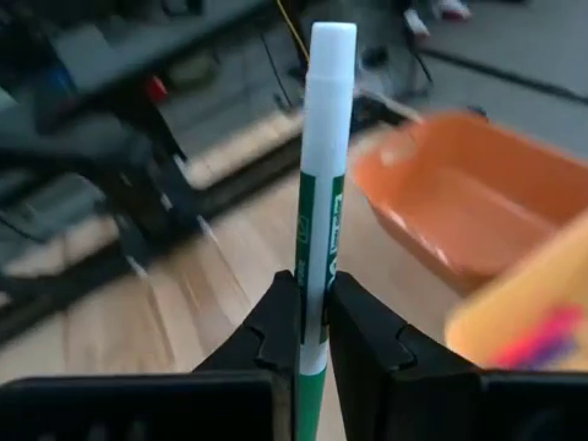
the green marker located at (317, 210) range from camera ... 0.09 m
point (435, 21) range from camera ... 2.84 m
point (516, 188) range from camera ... 0.42 m
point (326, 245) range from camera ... 0.09 m
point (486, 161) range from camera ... 0.44 m
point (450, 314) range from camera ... 0.37 m
